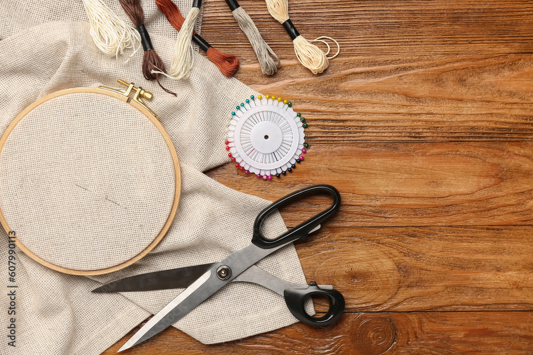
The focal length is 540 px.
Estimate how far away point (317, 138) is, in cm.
51.5
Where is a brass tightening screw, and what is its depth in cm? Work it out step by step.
Pixel: (140, 93)
Edges: (117, 80), (151, 97)
Size in the image = √((151 - 117)² + (97 - 80)²) = 38 px
Actual size ≈ 3.5 cm
Distance from the camera = focal length · actual size / size in the image = 540 · 3.5 / 38 = 49.7 cm
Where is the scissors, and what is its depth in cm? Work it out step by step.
Pixel: (237, 272)
Edges: (93, 291), (338, 208)
Size in the image = √((338 - 93)² + (291 - 208)²) = 259 px
Actual size ≈ 23.8 cm
Distance from the camera = focal length · actual size / size in the image = 540 · 23.8 / 259 = 49.6 cm
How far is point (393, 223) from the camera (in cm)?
51.9
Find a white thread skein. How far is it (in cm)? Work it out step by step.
Pixel: (184, 47)
Edges: (178, 78), (193, 7)
Size in the image = √((193 - 178)² + (78 - 7)²) = 73 px
Actual size ≈ 6.6 cm
Distance from the camera = focal length · actual size / size in the image = 540 · 6.6 / 73 = 48.8 cm
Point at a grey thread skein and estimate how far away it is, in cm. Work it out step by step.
Pixel: (257, 42)
Edges: (236, 8), (274, 72)
Size in the image = √((274 - 236)² + (72 - 8)²) = 74 px
Actual size ≈ 6.9 cm
Distance from the camera = focal length · actual size / size in the image = 540 · 6.9 / 74 = 50.4 cm
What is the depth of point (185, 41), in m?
0.488
